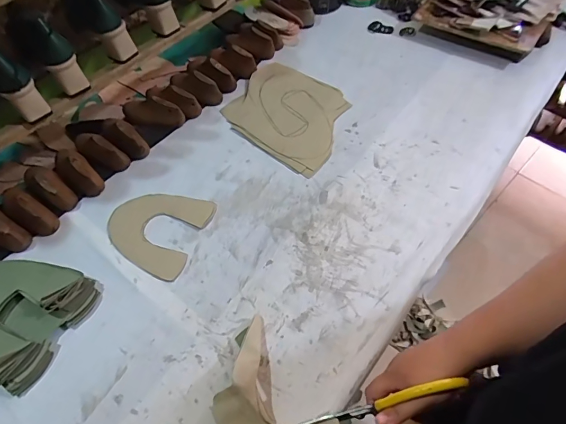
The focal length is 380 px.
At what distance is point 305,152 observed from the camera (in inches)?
28.46

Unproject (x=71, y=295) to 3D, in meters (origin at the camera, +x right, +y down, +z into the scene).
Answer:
(-0.310, 0.122, 0.561)

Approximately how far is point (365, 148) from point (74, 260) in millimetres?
549

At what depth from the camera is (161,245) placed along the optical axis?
64.5 centimetres

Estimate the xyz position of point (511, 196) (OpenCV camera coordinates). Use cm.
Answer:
(93.3, -6.2, 156.5)

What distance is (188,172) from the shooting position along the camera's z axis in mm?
711

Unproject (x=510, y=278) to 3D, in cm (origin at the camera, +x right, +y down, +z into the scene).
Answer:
(77.2, 22.8, 130.1)

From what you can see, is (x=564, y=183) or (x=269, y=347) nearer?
(x=269, y=347)

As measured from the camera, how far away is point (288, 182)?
2.292 feet

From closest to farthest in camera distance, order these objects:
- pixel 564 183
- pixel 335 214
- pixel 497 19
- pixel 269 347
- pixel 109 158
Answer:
pixel 269 347 → pixel 335 214 → pixel 109 158 → pixel 497 19 → pixel 564 183

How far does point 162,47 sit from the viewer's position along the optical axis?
81.1 centimetres

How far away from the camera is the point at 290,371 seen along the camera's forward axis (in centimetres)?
51.9

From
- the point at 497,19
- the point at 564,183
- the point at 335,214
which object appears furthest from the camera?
the point at 564,183

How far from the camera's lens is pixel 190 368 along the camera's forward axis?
1.740ft

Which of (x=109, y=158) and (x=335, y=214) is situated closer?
(x=335, y=214)

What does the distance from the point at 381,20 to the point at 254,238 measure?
660 millimetres

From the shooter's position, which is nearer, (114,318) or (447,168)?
(114,318)

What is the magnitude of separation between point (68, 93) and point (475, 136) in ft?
2.49

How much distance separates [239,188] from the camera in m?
0.69

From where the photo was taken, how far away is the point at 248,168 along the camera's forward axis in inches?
28.42

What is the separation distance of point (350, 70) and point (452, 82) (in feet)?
0.72

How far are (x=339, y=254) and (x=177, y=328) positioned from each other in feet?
0.89

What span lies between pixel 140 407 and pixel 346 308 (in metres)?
0.31
